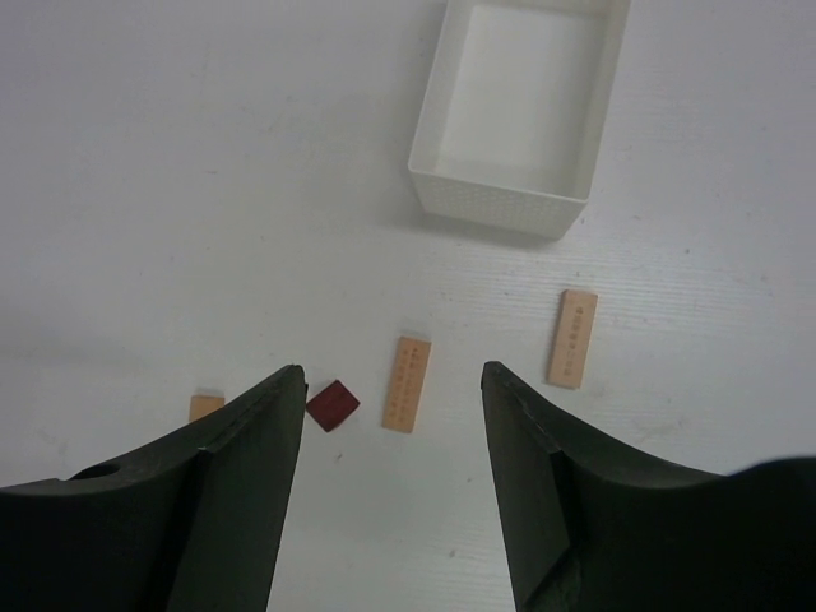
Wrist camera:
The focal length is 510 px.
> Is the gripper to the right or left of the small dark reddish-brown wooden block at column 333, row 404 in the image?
right
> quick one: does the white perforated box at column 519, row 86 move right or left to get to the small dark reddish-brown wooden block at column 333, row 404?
left
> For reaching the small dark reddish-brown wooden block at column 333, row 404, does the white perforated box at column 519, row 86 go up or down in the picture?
down
